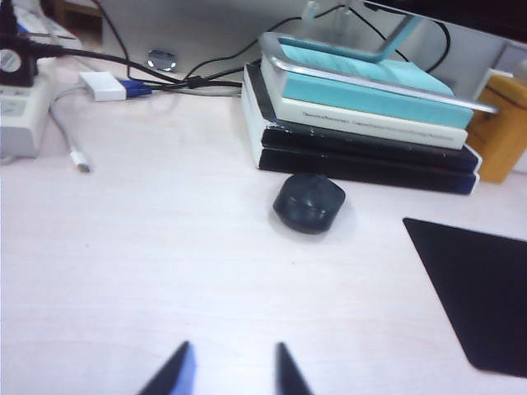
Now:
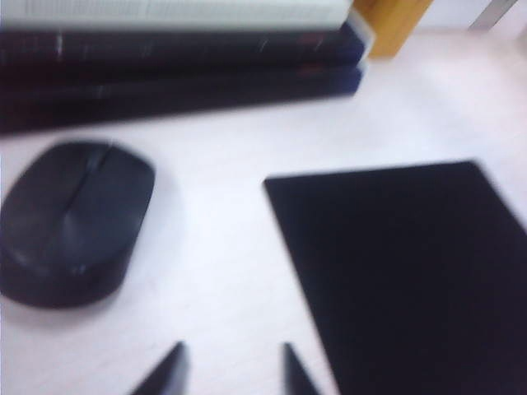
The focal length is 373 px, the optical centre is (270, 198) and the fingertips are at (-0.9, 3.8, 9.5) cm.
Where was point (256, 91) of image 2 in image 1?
[402, 175]
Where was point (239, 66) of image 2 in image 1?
[394, 158]
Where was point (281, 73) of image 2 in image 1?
[419, 167]
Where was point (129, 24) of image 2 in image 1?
[342, 129]
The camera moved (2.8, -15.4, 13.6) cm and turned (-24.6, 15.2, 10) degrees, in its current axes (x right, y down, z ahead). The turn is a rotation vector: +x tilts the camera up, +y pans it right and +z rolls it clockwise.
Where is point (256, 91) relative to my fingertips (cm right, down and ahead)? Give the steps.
Match in image 1: (402, 175)
Lens distortion: small
With the camera's turn undone = (402, 175) rotated by (24.6, -15.2, -10) degrees = (286, -12)
Shift in y = -12 − 91 = -103 px
Pixels from centre = -12 − 198 = -210 px
Depth = (focal length × move down − pixels from centre × move ahead) / shift = (373 × (-15.4) − (-210) × 13.6) / (-103) = (-5744.2 − (-2856)) / (-103) = -2888.2 / (-103) = 28.0 cm
Right of the camera = (x − centre x) × depth / focal length = (256 − 270) × 28.0 / 373 = -1.1 cm
Down from the camera = (y − centre y) × depth / focal length = (91 − 198) × 28.0 / 373 = -8.0 cm
Offset = (right, down, depth) − fingertips = (-1.1, -8.0, 28.0) − (-0.9, 3.8, 9.5) = (-0.2, -11.8, 18.5) cm
Between the fingers? no
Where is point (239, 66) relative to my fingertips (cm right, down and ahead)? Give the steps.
Match in image 1: (394, 158)
Lens distortion: small
With the camera's turn undone = (394, 158) rotated by (24.6, -15.2, -10) degrees = (276, -32)
Shift in y = -32 − 66 = -98 px
Pixels from centre = -32 − 198 = -230 px
Depth = (focal length × move down − pixels from centre × move ahead) / shift = (373 × (-15.4) − (-230) × 13.6) / (-98) = (-5744.2 − (-3128)) / (-98) = -2616.2 / (-98) = 26.7 cm
Right of the camera = (x − centre x) × depth / focal length = (239 − 270) × 26.7 / 373 = -2.2 cm
Down from the camera = (y − centre y) × depth / focal length = (66 − 198) × 26.7 / 373 = -9.4 cm
Offset = (right, down, depth) − fingertips = (-2.2, -9.4, 26.7) − (-0.9, 3.8, 9.5) = (-1.3, -13.2, 17.2) cm
Between the fingers? no
